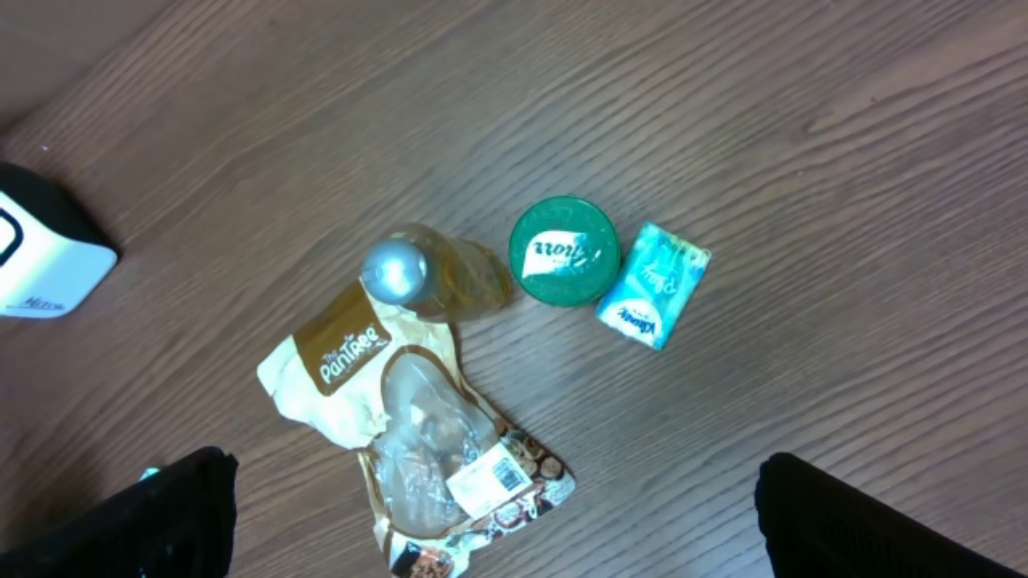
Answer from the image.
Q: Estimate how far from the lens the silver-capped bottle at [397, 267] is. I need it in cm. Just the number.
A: 23.7
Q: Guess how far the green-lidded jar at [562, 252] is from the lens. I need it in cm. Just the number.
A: 29.9
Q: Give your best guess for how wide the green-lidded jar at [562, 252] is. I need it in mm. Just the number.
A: 65
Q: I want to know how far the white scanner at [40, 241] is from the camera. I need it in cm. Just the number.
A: 40.1
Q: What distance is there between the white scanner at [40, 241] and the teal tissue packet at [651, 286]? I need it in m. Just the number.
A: 0.464
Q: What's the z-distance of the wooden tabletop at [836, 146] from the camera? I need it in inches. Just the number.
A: 14.0
